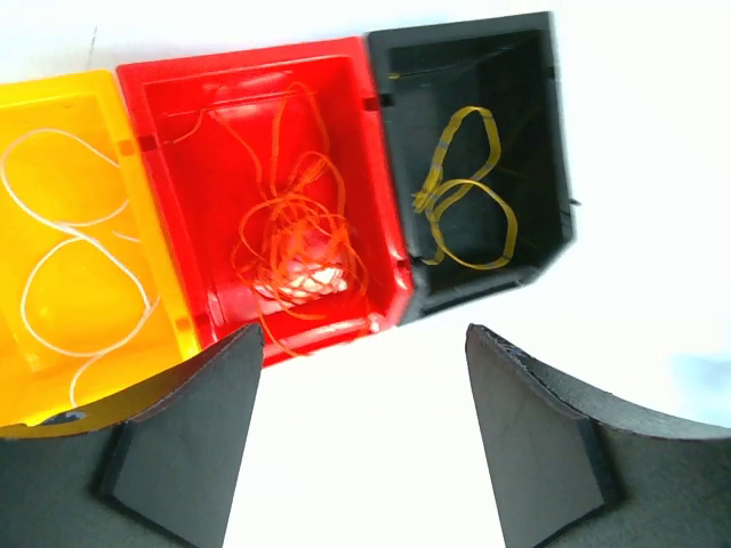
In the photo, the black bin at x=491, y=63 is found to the right of the gripper.
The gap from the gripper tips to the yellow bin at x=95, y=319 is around 8.5 inches.
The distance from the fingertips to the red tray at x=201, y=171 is 7.3 inches.
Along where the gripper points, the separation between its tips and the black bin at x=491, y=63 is 8.9 inches.
